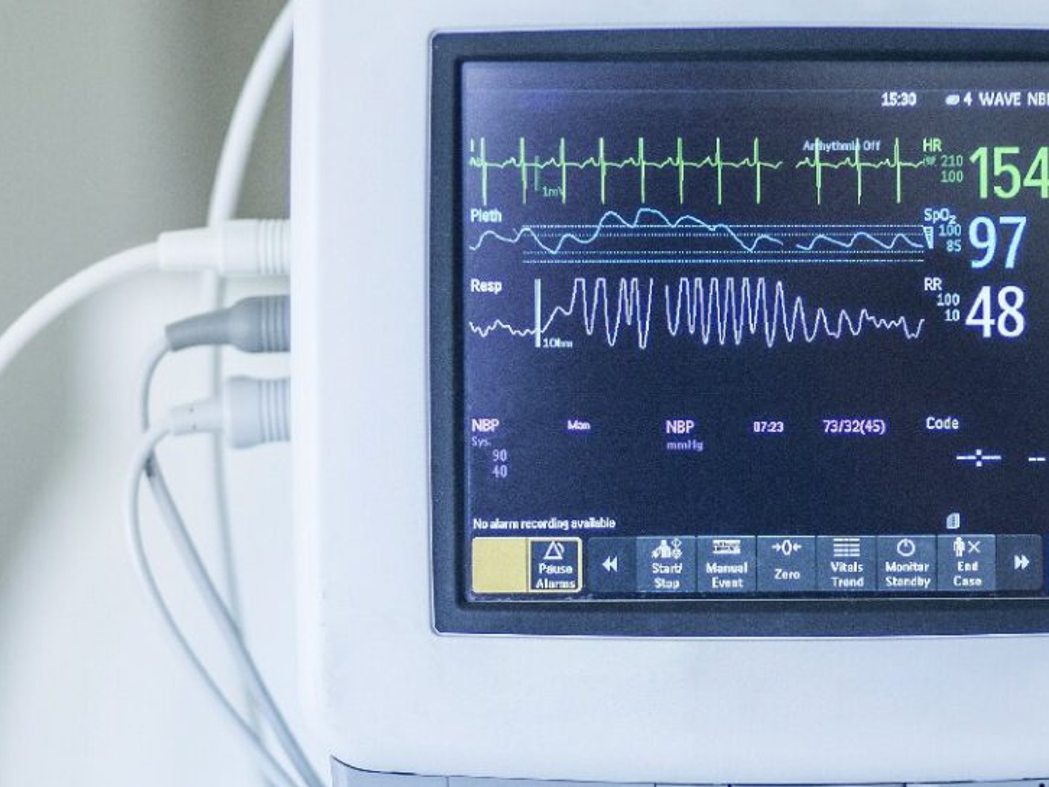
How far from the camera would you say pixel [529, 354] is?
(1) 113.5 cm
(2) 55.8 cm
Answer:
2
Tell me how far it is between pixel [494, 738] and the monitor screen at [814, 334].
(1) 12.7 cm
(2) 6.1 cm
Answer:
1
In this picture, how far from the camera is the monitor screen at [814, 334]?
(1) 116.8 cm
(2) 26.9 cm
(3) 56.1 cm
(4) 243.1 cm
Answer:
3
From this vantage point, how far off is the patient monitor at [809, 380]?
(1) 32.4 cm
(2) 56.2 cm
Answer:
2
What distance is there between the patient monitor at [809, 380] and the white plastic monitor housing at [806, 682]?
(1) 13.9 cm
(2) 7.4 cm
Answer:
2
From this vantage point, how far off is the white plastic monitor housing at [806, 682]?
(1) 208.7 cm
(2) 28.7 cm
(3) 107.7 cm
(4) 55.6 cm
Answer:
4
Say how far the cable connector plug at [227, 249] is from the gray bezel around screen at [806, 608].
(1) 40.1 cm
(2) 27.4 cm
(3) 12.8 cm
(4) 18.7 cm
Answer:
4
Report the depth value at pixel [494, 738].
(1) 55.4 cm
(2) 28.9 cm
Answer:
1
